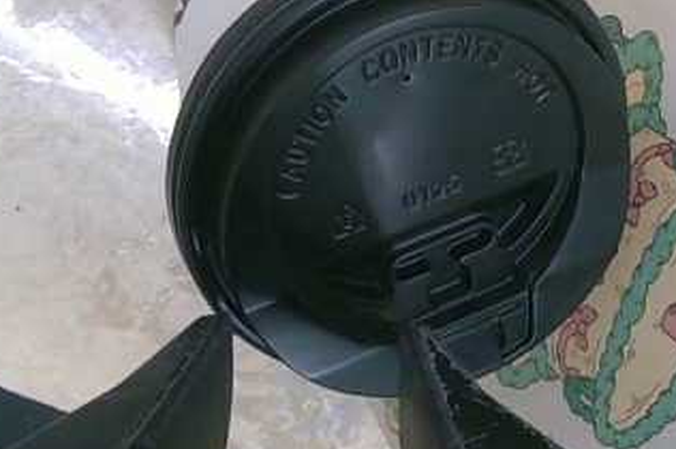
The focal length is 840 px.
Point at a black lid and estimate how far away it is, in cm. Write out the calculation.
Position in the image: (398, 150)
Edge pixels: (171, 219), (624, 106)
Size in pixels = √((624 − 171)² + (219 − 106)²) = 467 px
Physical size ≈ 8.5 cm
Distance = focal length × physical size / size in pixels = 840 × 8.5 / 467 = 15.3 cm
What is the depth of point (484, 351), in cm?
17.0
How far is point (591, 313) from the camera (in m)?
0.186
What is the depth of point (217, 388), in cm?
13.0
